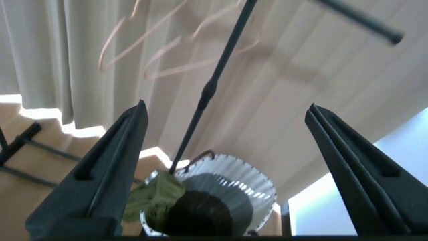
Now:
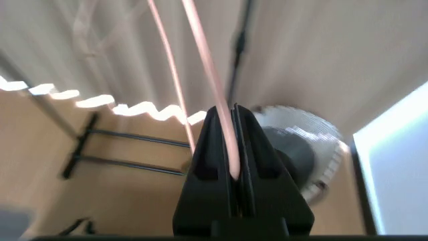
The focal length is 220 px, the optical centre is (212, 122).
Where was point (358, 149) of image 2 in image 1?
[289, 213]
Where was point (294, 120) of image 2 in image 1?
[240, 172]
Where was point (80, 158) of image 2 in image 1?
[2, 169]
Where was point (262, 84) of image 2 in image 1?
[218, 136]
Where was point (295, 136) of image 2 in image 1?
[237, 188]
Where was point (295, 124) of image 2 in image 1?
[240, 176]
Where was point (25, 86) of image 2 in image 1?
out of view
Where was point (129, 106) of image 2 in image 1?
[79, 127]
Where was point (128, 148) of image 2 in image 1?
[64, 170]
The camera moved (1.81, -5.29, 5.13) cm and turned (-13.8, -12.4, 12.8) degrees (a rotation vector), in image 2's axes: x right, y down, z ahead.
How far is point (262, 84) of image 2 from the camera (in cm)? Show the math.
Same point in image 1: (218, 136)
Lens distortion: small
With the camera's turn undone = (218, 136) rotated by (13.8, 12.4, -12.8) degrees = (264, 75)
Parallax in y = 75 - 84 = -9 px, too small to triangulate
Depth ≈ 102.4 cm
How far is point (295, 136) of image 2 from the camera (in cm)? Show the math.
Same point in image 1: (237, 188)
Lens distortion: small
With the camera's turn undone = (237, 188) rotated by (13.8, 12.4, -12.8) degrees = (294, 123)
Parallax in y = 123 - 136 = -13 px
Pixels from centre = 123 - 122 = 1 px
Depth = (focal length · move down - pixels from centre · move ahead) / parallax = (220 · (-5.29) - 1 · 5.13) / (-13) = (-1163.8 - 5.13) / (-13) = -1168.93 / (-13) = 89.9 cm
